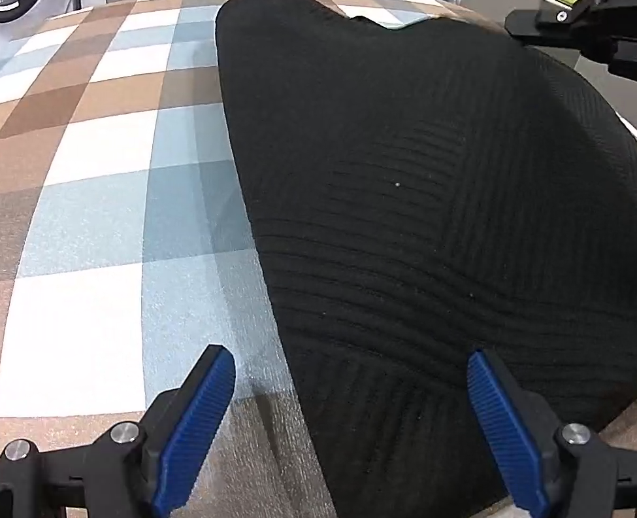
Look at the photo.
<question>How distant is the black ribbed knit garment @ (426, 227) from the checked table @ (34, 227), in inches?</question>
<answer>~7.7 inches</answer>
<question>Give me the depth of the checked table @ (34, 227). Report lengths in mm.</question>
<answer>~175 millimeters</answer>
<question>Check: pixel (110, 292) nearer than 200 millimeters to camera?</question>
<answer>Yes</answer>
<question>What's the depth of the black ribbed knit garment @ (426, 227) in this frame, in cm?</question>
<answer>~16.5 centimeters</answer>
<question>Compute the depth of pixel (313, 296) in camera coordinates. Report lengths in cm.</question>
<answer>~14.6 centimeters</answer>
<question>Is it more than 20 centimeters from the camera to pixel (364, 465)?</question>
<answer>No</answer>
